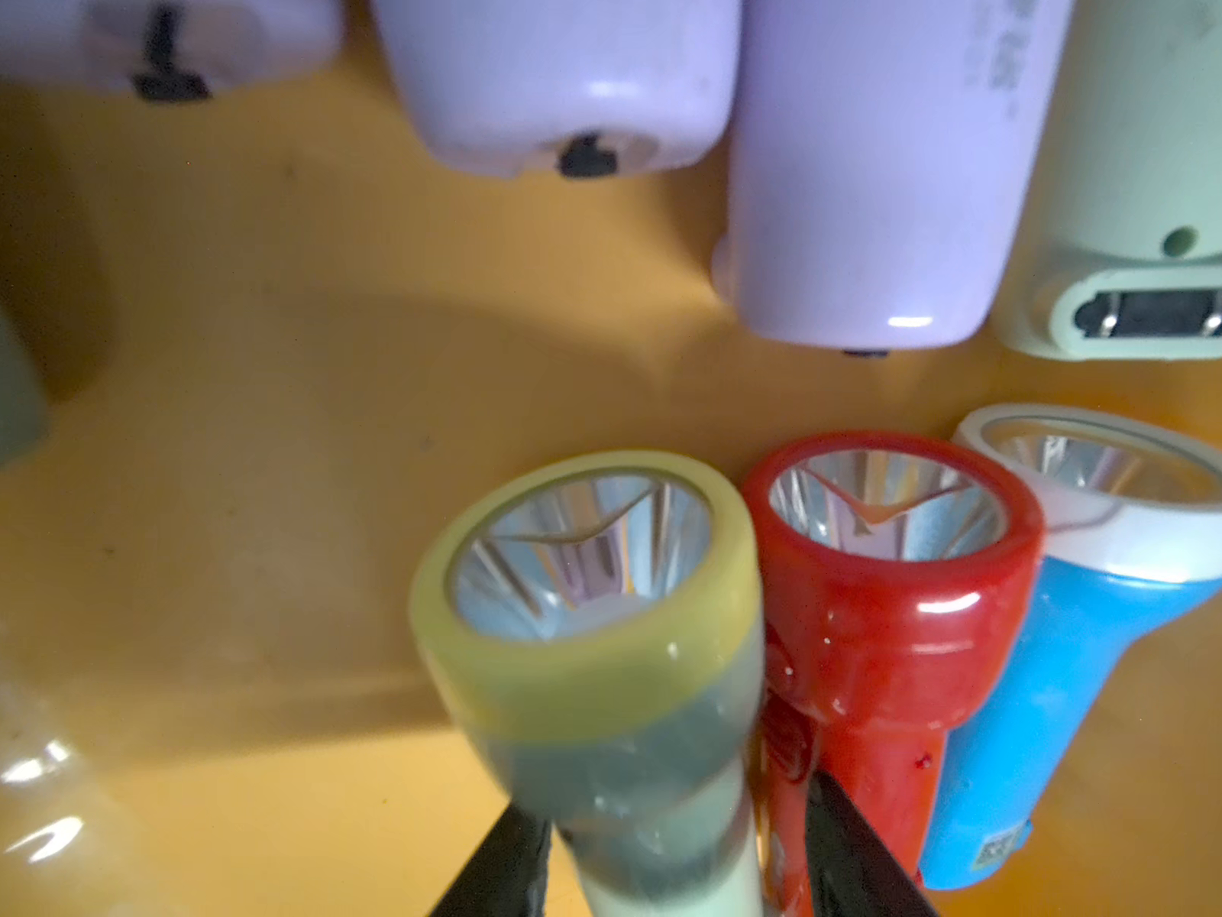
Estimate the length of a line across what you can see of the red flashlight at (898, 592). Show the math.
Physical span ≈ 8.2 cm
Endpoints: (888, 432), (917, 869)
Span in the image = √((917 - 888)² + (869 - 432)²) = 438 px
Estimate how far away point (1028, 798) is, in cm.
12.2
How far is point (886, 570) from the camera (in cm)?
7.0
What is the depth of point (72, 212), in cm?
6.2
